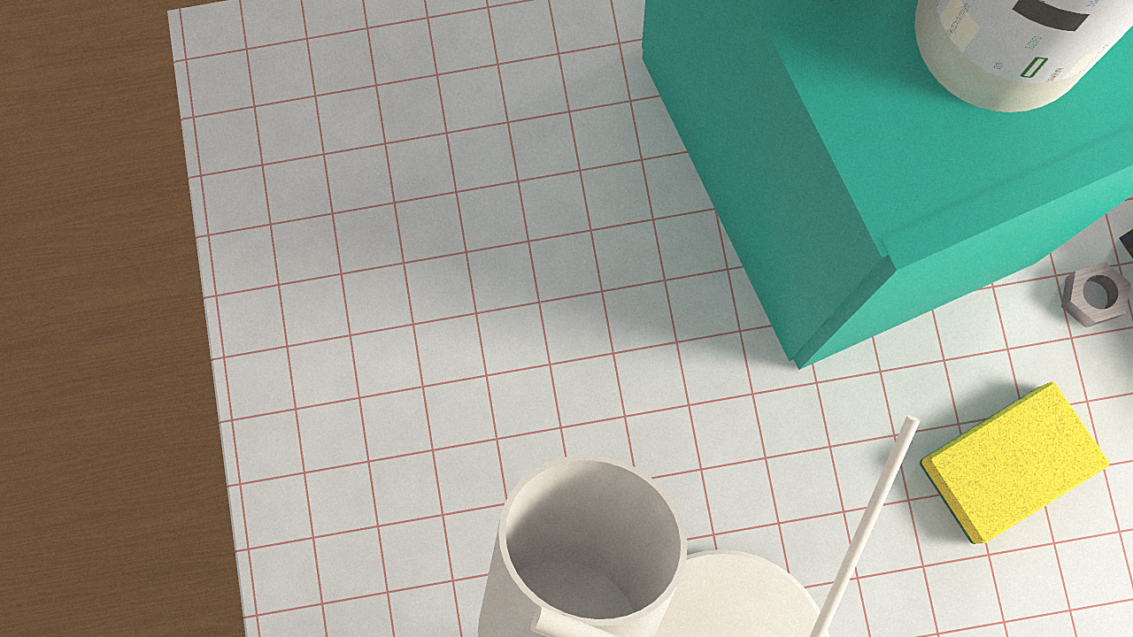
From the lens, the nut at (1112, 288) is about 0.95 metres away.
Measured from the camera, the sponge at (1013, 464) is 0.91 metres away.
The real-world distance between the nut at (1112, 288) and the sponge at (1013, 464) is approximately 0.15 metres.
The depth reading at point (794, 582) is 0.92 metres.
